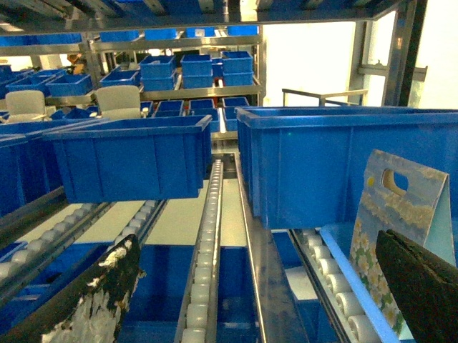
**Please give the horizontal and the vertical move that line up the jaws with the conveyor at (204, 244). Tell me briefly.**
Shift it 0.058 m left and 0.257 m down.

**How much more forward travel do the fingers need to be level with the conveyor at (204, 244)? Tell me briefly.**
The conveyor at (204, 244): 0.270 m.

